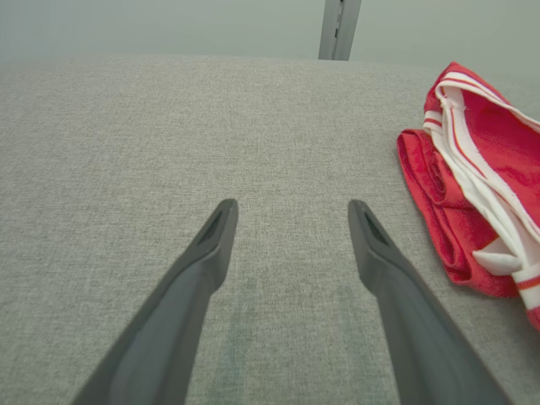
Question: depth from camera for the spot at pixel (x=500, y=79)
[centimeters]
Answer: 32.4

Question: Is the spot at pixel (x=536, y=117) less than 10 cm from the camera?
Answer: No.

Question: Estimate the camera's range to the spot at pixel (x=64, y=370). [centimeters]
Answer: 11.6

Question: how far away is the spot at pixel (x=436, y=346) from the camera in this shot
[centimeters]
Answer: 5.5

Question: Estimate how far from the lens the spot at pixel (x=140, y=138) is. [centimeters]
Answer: 21.1

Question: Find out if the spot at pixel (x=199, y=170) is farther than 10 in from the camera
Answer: No.

